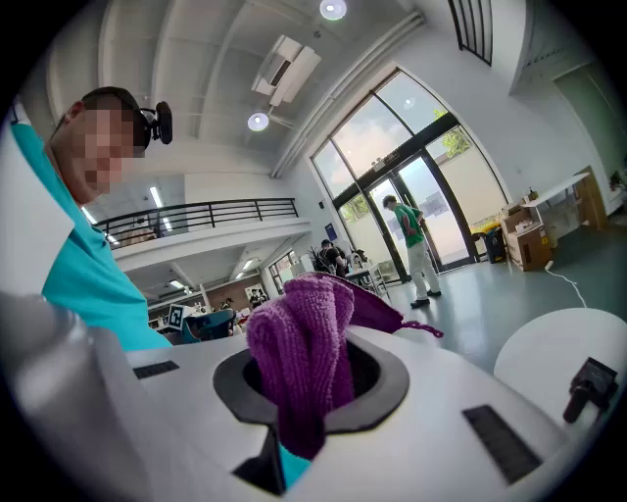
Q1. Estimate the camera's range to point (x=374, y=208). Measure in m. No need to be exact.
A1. approx. 3.4 m

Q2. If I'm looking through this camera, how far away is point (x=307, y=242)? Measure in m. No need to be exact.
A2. approx. 5.0 m

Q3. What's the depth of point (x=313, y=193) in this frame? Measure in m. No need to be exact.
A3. approx. 4.3 m

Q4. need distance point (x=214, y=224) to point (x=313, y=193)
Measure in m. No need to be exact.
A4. approx. 2.9 m

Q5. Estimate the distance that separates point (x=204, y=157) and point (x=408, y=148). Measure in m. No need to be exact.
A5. approx. 5.5 m

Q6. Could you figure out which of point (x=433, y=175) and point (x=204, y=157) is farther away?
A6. point (x=204, y=157)

